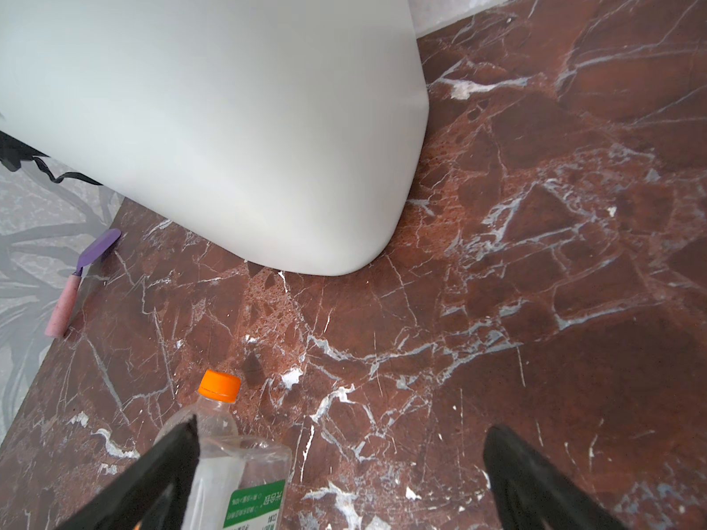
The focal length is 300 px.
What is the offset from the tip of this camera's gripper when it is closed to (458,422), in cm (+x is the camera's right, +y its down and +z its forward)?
(7.1, 4.0, 9.4)

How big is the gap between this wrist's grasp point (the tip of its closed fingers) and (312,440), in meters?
0.152

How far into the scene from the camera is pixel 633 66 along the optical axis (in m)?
0.227

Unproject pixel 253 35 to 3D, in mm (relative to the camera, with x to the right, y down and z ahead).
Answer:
(-39, -82, 113)

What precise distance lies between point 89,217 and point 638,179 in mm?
856

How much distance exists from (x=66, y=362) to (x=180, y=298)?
0.268m

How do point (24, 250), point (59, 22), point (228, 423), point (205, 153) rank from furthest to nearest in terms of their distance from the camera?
point (24, 250), point (228, 423), point (205, 153), point (59, 22)

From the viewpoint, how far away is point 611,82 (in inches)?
9.03

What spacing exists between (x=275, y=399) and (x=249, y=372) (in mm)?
42

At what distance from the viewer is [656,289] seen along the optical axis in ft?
0.567

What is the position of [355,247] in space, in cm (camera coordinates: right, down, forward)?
(0.0, -1.2, 22.5)

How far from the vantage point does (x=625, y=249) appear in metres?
0.186

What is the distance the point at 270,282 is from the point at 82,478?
1.013ft

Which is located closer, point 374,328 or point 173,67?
point 173,67

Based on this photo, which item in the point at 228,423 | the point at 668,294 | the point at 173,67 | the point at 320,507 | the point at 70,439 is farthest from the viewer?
the point at 70,439

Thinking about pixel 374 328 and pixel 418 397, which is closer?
pixel 418 397

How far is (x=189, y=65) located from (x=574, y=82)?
0.903 feet

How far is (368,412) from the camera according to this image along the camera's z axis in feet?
0.703

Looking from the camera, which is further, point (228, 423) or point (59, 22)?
point (228, 423)

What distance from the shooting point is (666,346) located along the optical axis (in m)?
0.162

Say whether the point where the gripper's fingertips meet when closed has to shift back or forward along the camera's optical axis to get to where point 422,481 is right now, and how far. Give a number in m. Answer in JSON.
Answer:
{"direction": "forward", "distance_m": 0.090}

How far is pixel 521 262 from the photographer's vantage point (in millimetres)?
208

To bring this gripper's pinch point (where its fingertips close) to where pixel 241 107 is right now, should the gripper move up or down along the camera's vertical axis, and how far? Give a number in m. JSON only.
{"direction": "up", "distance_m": 0.113}

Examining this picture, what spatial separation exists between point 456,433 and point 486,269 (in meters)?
0.103

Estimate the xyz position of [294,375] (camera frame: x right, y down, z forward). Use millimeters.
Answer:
(-51, 88, 253)

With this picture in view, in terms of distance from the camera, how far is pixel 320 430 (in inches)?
8.82

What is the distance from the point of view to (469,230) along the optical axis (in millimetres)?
234
